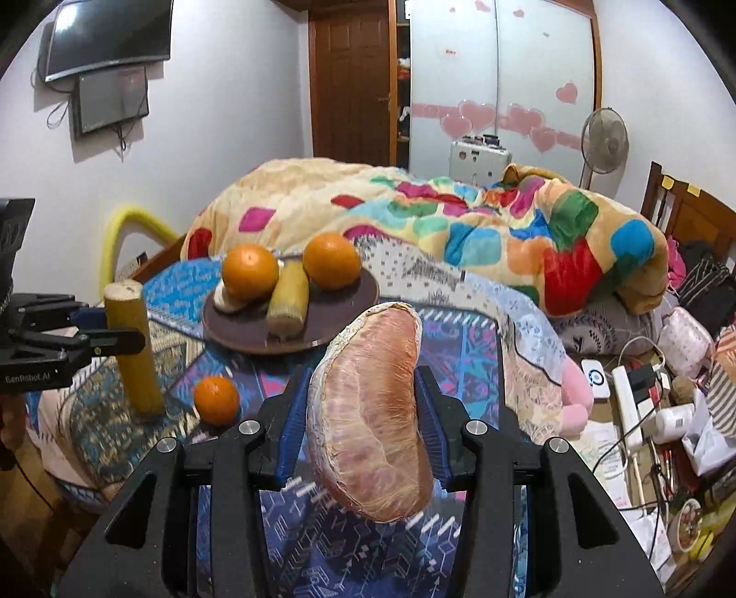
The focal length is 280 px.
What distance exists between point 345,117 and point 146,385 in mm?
2751

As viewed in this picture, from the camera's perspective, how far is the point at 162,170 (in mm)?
1092

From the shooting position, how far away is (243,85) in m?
1.434

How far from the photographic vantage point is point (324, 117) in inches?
90.03

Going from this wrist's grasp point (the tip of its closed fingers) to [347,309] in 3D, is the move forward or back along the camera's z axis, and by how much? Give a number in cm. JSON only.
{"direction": "forward", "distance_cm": 16.3}

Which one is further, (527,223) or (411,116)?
(411,116)

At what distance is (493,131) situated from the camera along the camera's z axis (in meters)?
1.517

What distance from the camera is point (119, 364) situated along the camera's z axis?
5.87 inches

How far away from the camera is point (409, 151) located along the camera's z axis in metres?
1.810

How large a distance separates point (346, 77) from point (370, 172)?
6.395ft

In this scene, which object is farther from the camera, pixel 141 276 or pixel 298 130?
pixel 298 130

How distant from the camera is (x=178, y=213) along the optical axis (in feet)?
4.222

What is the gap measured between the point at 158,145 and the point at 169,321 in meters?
1.357

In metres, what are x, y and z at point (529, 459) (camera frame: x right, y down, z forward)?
(0.049, 0.045, 0.062)

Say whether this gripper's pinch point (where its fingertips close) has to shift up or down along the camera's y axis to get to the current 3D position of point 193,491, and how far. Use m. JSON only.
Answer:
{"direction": "down", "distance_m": 0.018}

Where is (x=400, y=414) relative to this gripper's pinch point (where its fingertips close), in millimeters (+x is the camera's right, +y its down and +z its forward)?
(15, 6, -25)

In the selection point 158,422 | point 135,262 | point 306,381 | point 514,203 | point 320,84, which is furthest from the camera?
point 320,84

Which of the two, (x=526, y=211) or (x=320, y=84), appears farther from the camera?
(x=320, y=84)

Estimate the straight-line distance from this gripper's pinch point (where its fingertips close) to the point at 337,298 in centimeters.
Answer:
18.8

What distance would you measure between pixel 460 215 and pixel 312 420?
0.618 metres

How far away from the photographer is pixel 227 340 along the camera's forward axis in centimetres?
23.9

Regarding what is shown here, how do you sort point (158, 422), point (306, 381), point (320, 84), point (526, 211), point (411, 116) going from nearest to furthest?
point (306, 381), point (158, 422), point (526, 211), point (411, 116), point (320, 84)

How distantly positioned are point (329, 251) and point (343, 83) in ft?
8.645

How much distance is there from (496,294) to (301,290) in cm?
35.3

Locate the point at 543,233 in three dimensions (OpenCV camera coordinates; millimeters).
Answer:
(416, -162, 531)

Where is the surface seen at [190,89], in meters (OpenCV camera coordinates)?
(-0.958, -1.220, 1.040)

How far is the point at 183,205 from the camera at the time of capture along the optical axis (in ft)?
4.289
